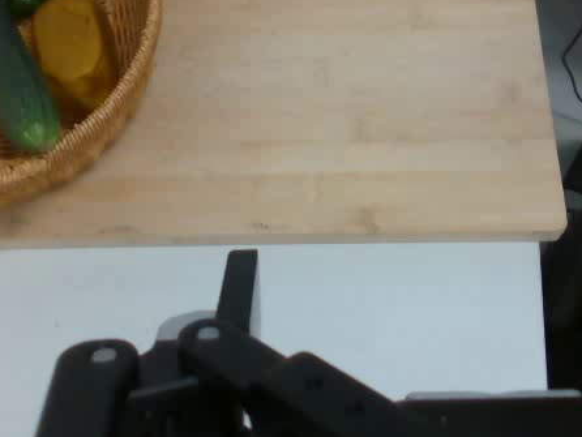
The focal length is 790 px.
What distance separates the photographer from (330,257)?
1.725ft

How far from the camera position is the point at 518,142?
556mm

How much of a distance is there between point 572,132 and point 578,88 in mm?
108

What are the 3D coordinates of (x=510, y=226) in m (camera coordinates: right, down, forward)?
(0.148, 0.005, 0.530)

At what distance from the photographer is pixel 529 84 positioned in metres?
0.57

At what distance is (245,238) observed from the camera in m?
0.53

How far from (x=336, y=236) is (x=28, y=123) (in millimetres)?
207

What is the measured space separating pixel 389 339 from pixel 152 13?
0.26m

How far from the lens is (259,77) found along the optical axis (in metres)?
0.58

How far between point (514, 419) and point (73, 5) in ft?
1.63

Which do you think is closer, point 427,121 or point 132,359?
point 132,359

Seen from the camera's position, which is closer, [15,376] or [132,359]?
[132,359]

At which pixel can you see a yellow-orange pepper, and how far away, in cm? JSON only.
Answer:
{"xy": [73, 46], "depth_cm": 52.6}

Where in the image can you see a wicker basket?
(132, 38)

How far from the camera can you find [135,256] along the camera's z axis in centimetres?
53.1

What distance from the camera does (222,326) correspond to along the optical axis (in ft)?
0.46

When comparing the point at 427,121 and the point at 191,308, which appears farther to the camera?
the point at 427,121

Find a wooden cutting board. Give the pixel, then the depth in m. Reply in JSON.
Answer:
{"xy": [341, 64], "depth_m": 0.587}

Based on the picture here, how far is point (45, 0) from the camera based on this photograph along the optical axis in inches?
22.97

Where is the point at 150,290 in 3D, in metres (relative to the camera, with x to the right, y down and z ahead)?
(-0.092, 0.047, 0.521)
